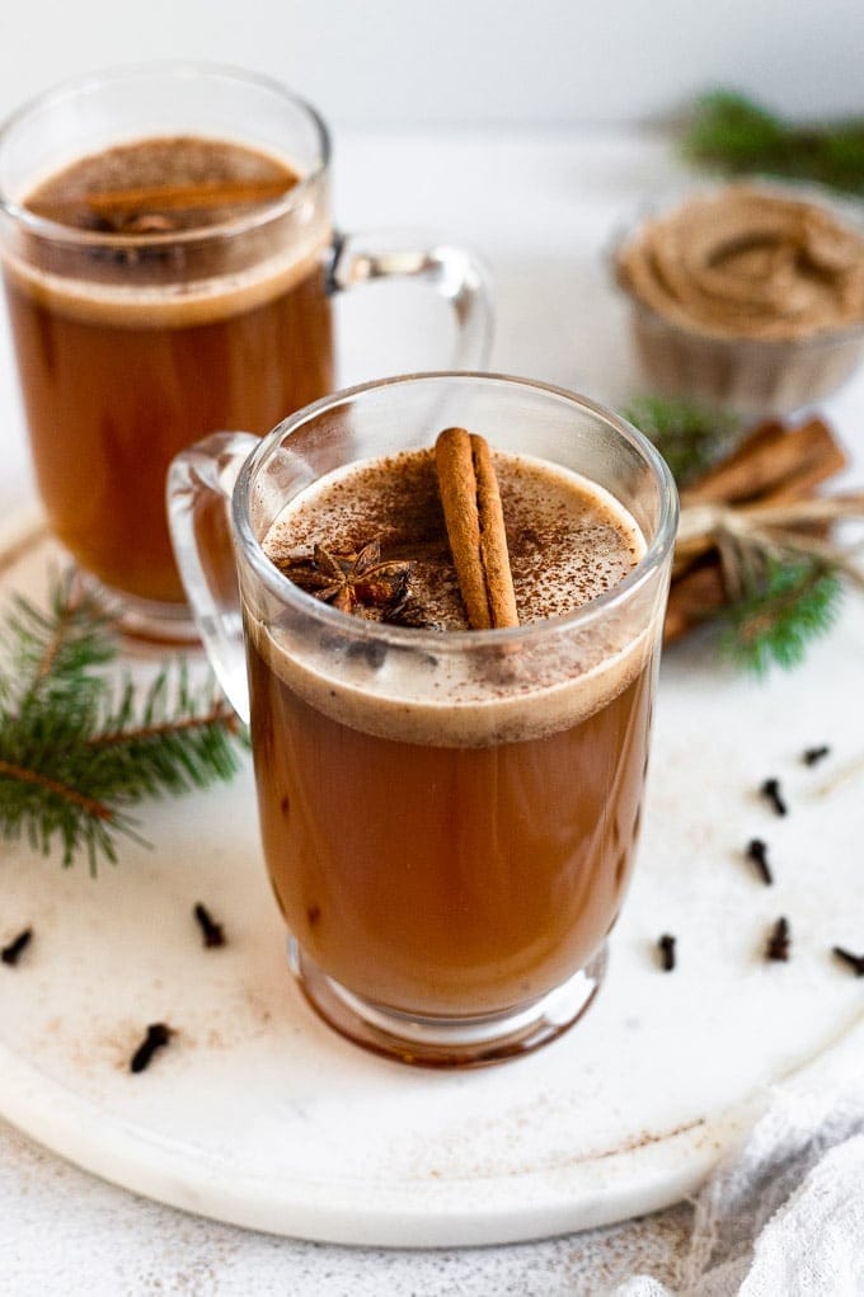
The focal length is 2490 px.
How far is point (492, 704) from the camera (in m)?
0.443
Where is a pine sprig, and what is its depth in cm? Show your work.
Pixel: (780, 612)
Opposite edges: (733, 662), (826, 567)
Apparent size = √((826 − 733)² + (662 − 567)²) = 133 px
Physical size ≈ 3.2 cm
Depth = focal length × physical size / apparent size = 2490 × 3.2 / 133 = 59.9 cm
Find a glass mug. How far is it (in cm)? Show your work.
Pixel: (433, 732)
Opposite edges: (391, 379), (480, 1063)
Apparent size = √((480 − 391)² + (1063 − 379)²) = 690 px
Physical size ≈ 13.1 cm
Depth = focal length × physical size / apparent size = 2490 × 13.1 / 690 = 47.3 cm
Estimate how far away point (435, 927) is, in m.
0.474
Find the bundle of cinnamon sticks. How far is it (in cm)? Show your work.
Pixel: (752, 490)
Opposite edges: (665, 638), (817, 418)
Apparent size = √((817 − 665)² + (638 − 418)²) = 267 px
Physical size ≈ 6.8 cm
Depth = focal length × physical size / apparent size = 2490 × 6.8 / 267 = 63.4 cm
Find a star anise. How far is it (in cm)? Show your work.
Pixel: (352, 577)
Opposite edges: (281, 569), (408, 584)
Apparent size = √((408 − 281)² + (584 − 569)²) = 128 px
Physical size ≈ 2.4 cm
Depth = focal length × physical size / apparent size = 2490 × 2.4 / 128 = 46.7 cm
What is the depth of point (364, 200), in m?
0.799
